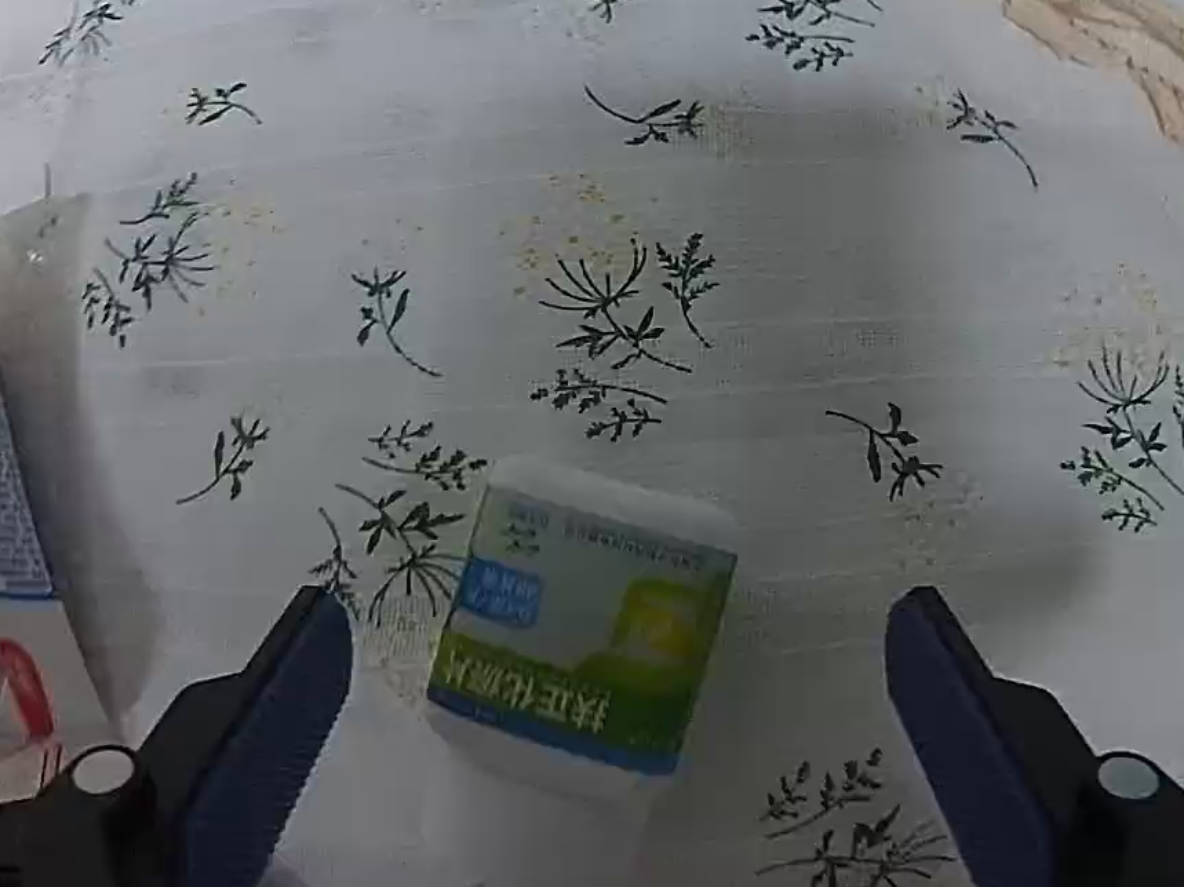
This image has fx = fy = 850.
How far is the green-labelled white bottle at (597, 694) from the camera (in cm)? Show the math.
Real size ≈ 3.9 cm
Edge pixels: (437, 650), (690, 720)
Apparent size = √((690 - 437)² + (720 - 650)²) = 263 px
Depth = focal length · real size / apparent size = 850 · 3.9 / 263 = 12.6 cm
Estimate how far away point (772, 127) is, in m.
0.184
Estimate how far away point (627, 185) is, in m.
0.182
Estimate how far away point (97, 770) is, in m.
0.067
